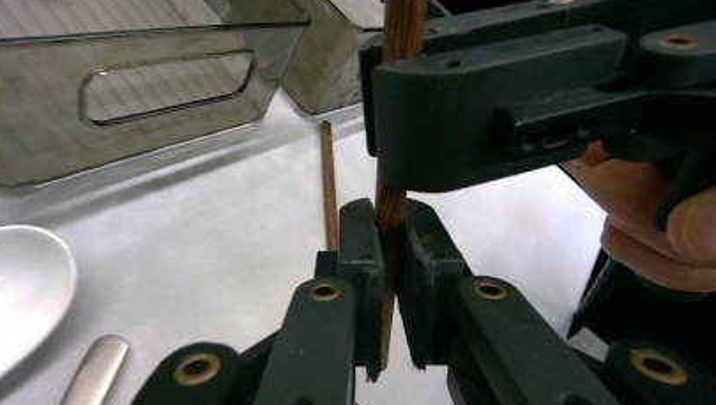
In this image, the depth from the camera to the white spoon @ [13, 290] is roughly 0.130 m.
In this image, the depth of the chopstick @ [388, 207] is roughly 0.085 m.
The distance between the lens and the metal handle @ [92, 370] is 0.135 m.
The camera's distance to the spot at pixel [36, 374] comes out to 0.129 m.
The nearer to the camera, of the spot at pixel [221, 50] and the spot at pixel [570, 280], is the spot at pixel [221, 50].
